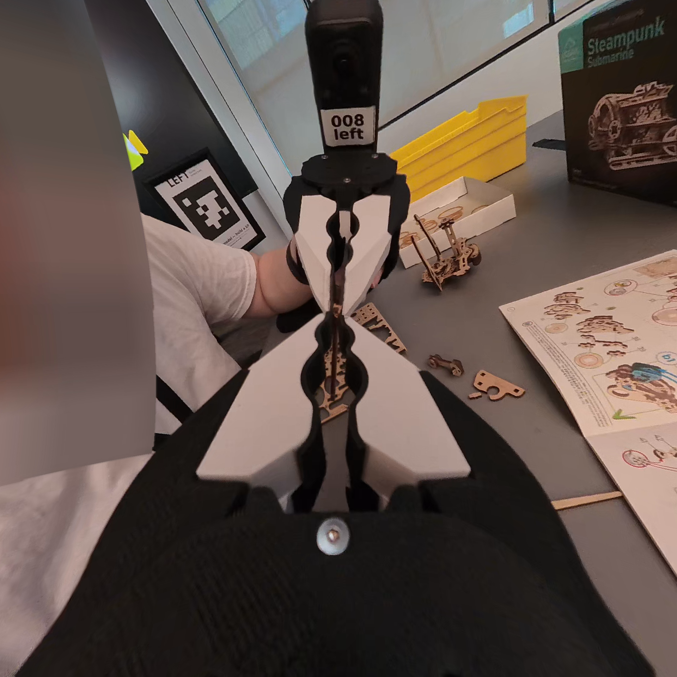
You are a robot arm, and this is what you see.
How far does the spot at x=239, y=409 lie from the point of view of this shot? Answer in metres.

0.080 m.

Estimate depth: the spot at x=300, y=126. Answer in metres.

2.497 m.

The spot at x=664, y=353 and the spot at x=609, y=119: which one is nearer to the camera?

The spot at x=664, y=353.

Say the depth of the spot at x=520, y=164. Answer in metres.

0.524 m.

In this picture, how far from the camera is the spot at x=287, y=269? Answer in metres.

0.417 m.

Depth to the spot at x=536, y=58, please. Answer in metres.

2.166 m.

